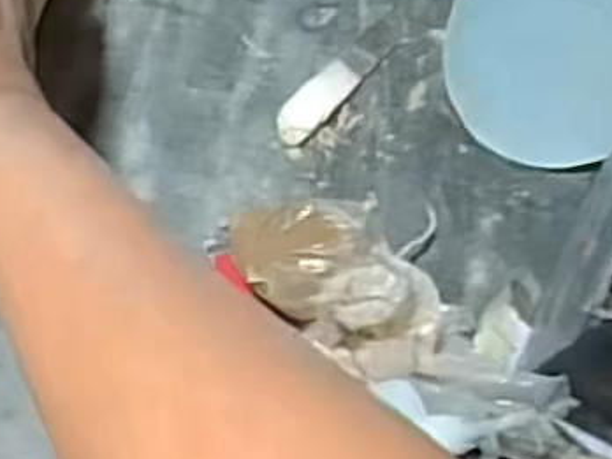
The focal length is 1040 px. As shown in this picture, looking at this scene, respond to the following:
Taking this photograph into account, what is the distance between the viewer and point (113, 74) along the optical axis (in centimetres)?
53.0

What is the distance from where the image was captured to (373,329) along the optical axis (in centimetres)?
46.6

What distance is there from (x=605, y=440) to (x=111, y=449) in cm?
29.1

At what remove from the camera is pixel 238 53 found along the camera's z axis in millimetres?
545

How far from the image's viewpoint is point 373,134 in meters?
0.540

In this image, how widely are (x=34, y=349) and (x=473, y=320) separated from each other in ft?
0.813

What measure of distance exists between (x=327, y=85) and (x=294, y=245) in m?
0.106

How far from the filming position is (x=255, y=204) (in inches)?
20.26

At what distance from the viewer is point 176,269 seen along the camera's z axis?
278mm

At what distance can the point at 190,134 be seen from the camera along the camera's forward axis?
0.524m

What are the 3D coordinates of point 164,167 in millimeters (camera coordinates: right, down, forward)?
(-71, -31, 514)

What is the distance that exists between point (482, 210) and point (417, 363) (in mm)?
108

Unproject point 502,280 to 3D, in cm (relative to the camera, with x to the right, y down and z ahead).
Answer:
(9.3, 2.4, 51.4)

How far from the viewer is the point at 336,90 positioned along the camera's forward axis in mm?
543

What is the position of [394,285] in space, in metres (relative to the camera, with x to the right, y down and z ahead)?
(0.037, 0.024, 0.451)

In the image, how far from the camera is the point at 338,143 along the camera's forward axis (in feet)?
1.751
